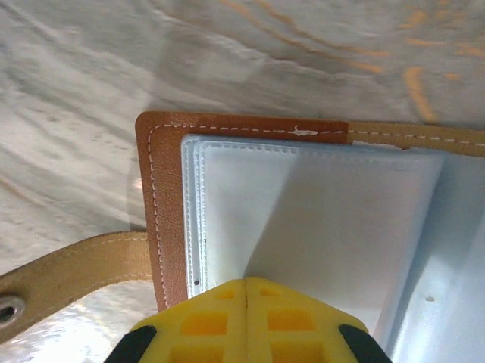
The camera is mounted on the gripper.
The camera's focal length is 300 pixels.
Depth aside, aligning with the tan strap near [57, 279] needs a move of 61 millimetres to the left and 3 millimetres up.
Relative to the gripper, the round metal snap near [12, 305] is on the left.
